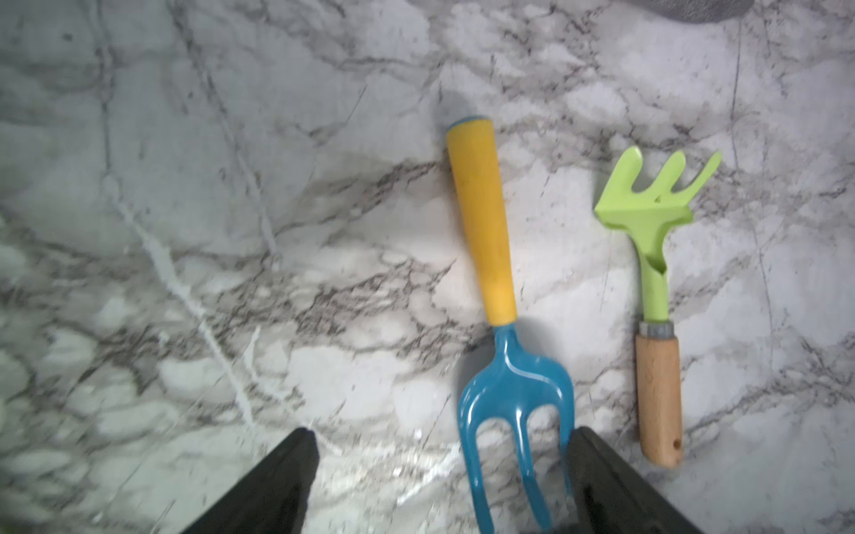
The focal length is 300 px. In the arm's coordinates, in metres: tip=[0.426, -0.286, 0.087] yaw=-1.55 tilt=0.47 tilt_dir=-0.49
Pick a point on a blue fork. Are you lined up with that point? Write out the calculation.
Blue fork: at (482, 221)
Going straight down, the gripper lands at: (403, 359)
Error right in the image ≈ 0.037 m
Error up in the image ≈ 0.071 m
Image right, in the arm's axes = (cos(yaw), sin(yaw)) = (cos(-1.55), sin(-1.55)) = (0.021, -1.000)
Image up, in the arm's axes = (-sin(yaw), cos(yaw)) = (1.000, 0.021)
Move = error right × image right + error up × image up = 0.037 × (0.021, -1.000) + 0.071 × (1.000, 0.021) = (0.072, -0.036) m
Target = tip + move = (0.426, -0.286) + (0.072, -0.036) = (0.498, -0.322) m
Length of the move = √(0.072² + (-0.036)²) = 0.080 m
Lined up (within 0.02 m)? 0.080 ≥ 0.02, so no
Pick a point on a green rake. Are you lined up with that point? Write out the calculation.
Green rake: at (655, 297)
Going straight down, the gripper lands at: (403, 359)
Error right in the image ≈ 0.154 m
Error up in the image ≈ 0.031 m
Image right, in the arm's axes = (cos(yaw), sin(yaw)) = (cos(-1.55), sin(-1.55)) = (0.021, -1.000)
Image up, in the arm's axes = (-sin(yaw), cos(yaw)) = (1.000, 0.021)
Move = error right × image right + error up × image up = 0.154 × (0.021, -1.000) + 0.031 × (1.000, 0.021) = (0.034, -0.153) m
Target = tip + move = (0.426, -0.286) + (0.034, -0.153) = (0.460, -0.439) m
Length of the move = √(0.034² + (-0.153)²) = 0.157 m
Lined up (within 0.02 m)? 0.157 ≥ 0.02, so no
